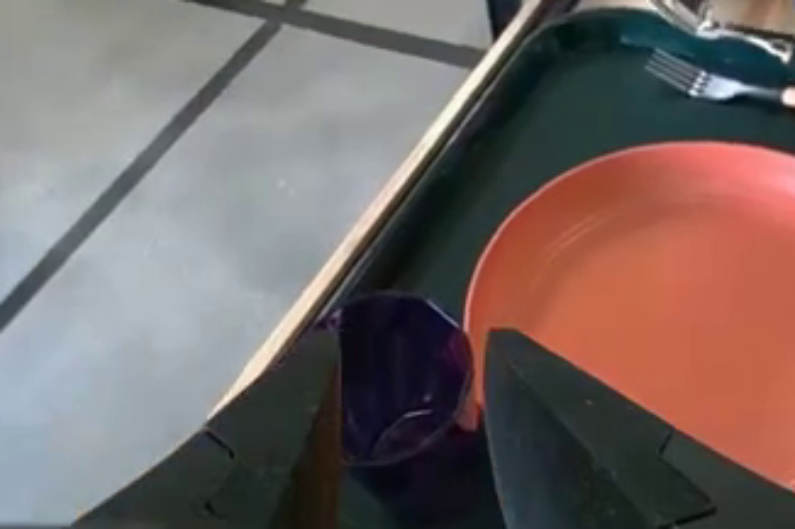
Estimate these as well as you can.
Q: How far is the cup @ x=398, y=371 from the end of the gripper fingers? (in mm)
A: My estimate: 324 mm.
